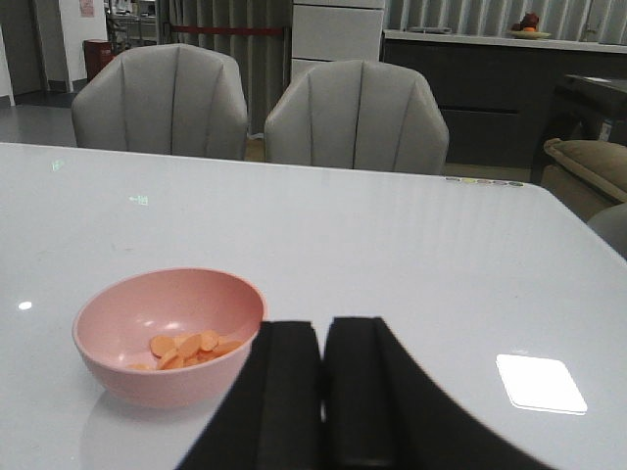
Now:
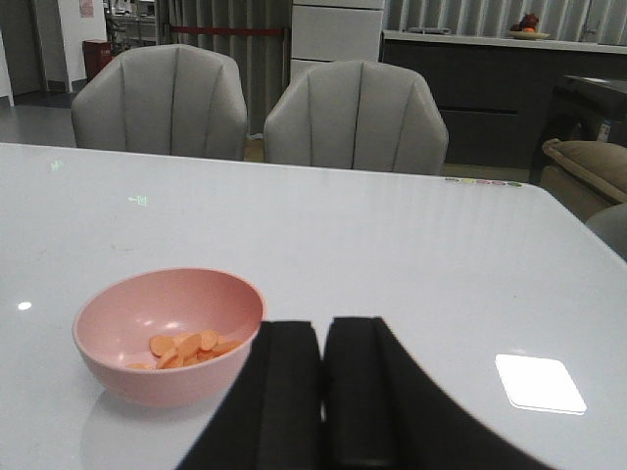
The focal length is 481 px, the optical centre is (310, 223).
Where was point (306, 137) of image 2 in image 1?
[306, 137]
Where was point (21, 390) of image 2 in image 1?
[20, 391]
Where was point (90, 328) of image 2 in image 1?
[90, 329]
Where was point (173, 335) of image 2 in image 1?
[174, 335]
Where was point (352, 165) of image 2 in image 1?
[353, 165]
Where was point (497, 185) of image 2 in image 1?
[498, 185]
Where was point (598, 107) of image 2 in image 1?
[599, 106]
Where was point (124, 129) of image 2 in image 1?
[125, 129]
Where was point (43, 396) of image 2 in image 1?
[43, 396]
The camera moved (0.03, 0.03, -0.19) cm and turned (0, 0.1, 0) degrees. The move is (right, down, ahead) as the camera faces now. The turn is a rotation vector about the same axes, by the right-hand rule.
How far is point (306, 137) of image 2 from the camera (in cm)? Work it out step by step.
In image 1: (306, 137)
Lens distortion: small
With the camera's turn undone = (306, 137) rotated by (0, -0.1, 0) degrees = (305, 137)
Parallax in x = 305 - 306 = -1 px, too small to triangulate
Depth by eye ≈ 129.8 cm
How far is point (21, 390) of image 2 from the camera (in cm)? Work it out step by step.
In image 1: (20, 391)
Lens distortion: small
With the camera's turn undone = (20, 391) rotated by (0, -0.1, 0) degrees = (19, 391)
Parallax in x = 19 - 21 = -2 px, too small to triangulate
Depth by eye ≈ 35.5 cm
